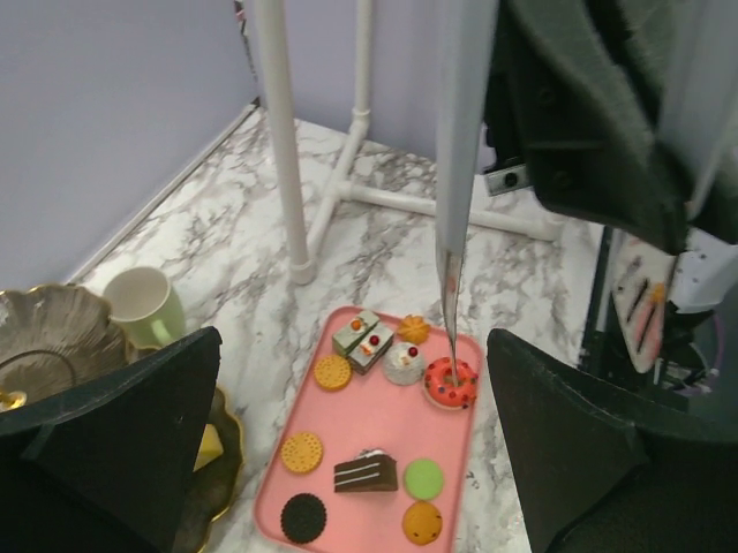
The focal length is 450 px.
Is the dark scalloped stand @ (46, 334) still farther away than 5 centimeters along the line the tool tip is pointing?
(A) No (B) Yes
B

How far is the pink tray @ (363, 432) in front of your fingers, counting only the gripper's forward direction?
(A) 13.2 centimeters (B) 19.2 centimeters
A

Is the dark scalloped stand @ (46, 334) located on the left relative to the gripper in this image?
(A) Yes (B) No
A

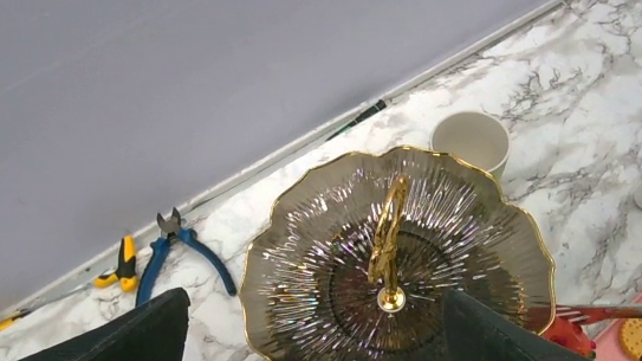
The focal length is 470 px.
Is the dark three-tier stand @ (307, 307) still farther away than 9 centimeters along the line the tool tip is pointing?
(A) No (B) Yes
A

